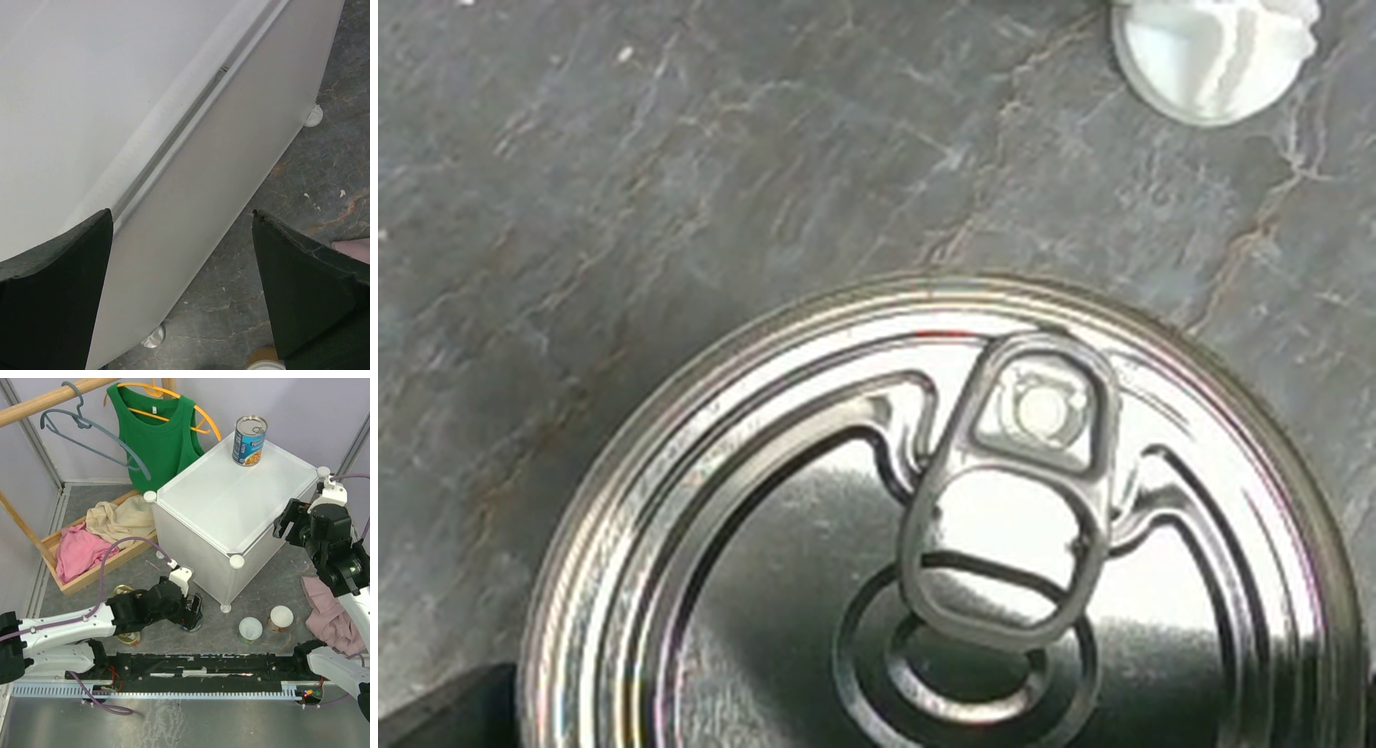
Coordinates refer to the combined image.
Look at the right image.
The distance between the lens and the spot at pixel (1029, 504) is 130 millimetres.
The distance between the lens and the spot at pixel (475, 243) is 238 millimetres.
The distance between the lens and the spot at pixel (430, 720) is 130 millimetres.
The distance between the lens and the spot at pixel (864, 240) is 249 millimetres.
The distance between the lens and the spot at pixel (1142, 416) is 133 millimetres.
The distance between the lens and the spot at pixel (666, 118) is 244 millimetres.
